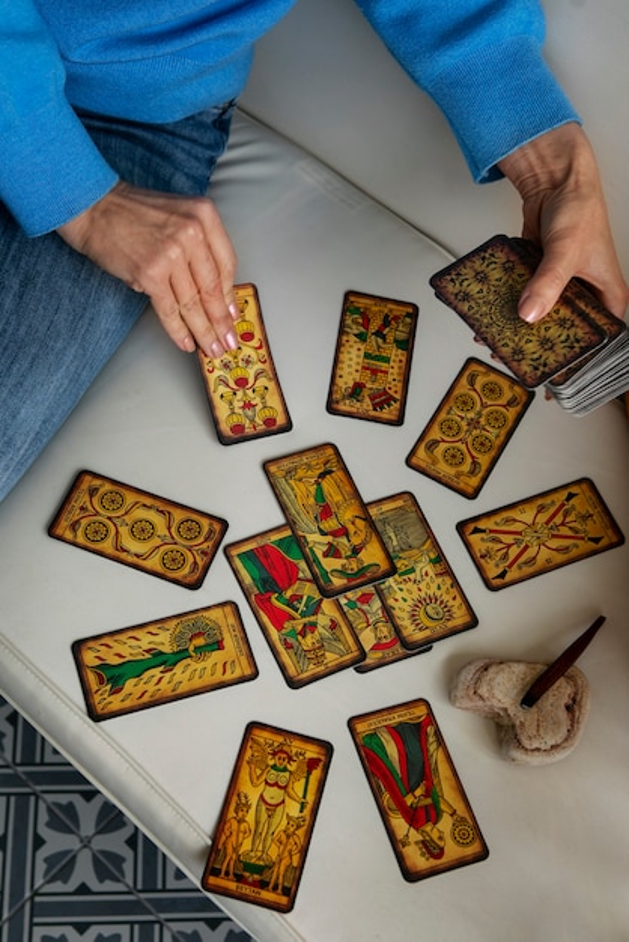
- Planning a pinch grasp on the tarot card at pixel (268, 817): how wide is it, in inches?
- The tarot card at pixel (268, 817): about 2.4 inches.
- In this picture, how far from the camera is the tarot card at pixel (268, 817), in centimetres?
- 99.7 centimetres from the camera.
